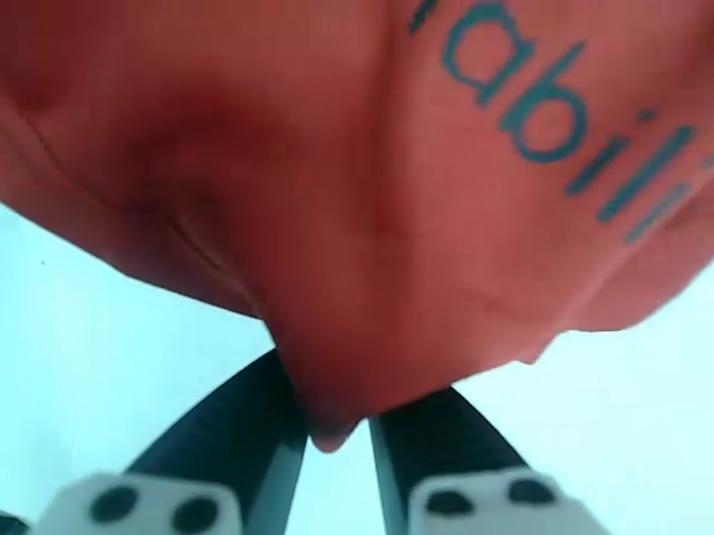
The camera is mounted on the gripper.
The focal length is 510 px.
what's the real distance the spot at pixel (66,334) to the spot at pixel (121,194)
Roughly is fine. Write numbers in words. six centimetres
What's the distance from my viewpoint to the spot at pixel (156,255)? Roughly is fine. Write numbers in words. twelve centimetres
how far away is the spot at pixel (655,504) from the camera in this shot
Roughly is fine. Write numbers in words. seventeen centimetres
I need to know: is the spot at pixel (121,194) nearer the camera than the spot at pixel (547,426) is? yes
